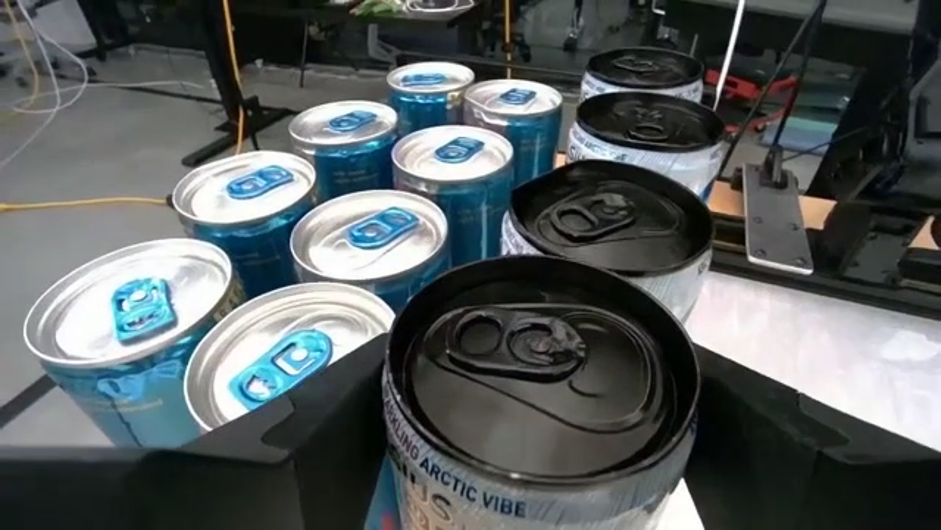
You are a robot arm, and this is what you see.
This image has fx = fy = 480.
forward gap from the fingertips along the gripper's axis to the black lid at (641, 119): 0.09 m
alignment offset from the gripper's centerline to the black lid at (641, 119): Right 0.05 m, then up 0.05 m
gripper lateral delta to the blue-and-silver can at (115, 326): Left 0.11 m
